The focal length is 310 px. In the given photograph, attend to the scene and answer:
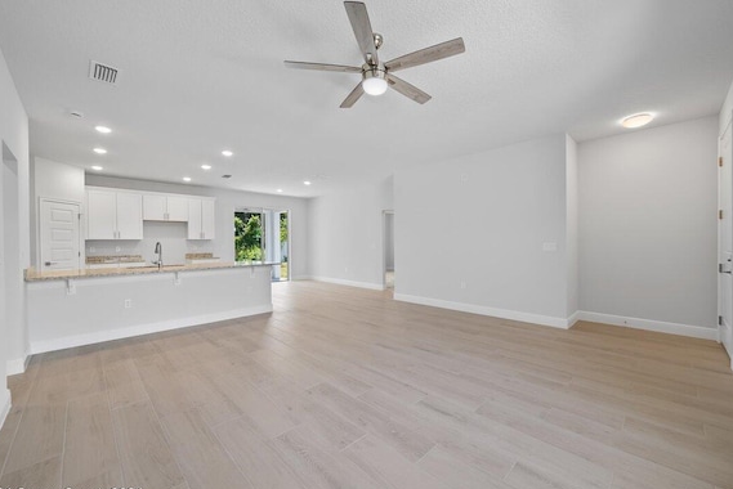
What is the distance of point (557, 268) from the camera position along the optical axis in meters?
4.21

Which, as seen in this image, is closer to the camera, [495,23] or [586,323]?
[495,23]

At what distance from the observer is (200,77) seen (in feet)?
9.03

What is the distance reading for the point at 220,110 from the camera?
135 inches

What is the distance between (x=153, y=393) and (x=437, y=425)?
2.24 meters

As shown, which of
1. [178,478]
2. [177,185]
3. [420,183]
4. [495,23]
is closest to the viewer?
[178,478]

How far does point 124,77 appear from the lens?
2764 mm

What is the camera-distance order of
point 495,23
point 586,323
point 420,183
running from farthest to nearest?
point 420,183 → point 586,323 → point 495,23

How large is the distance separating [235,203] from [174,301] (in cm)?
462

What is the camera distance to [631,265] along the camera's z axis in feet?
13.6

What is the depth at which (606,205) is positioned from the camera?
4.31m

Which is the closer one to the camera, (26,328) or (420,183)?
(26,328)

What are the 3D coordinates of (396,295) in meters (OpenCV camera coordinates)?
(0.63, 1.05, 6.45)

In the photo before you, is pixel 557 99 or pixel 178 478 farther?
pixel 557 99

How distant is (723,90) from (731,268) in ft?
5.71

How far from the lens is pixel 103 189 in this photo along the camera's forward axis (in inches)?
250

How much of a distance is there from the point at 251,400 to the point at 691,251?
17.1 ft

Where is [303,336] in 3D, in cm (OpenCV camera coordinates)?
(-80, 118, 403)

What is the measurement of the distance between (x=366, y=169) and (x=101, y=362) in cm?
481

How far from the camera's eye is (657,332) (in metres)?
3.90

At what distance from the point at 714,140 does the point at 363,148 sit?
4.36 meters

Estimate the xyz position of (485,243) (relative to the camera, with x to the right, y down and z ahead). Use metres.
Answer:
(1.93, -0.01, 4.96)

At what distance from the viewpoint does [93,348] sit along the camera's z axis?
369 cm
